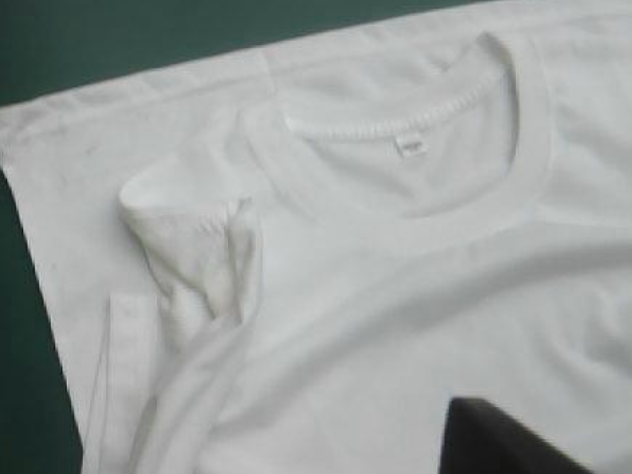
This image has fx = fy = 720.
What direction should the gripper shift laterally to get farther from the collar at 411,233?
left
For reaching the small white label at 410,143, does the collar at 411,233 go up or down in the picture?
up
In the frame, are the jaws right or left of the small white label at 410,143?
left
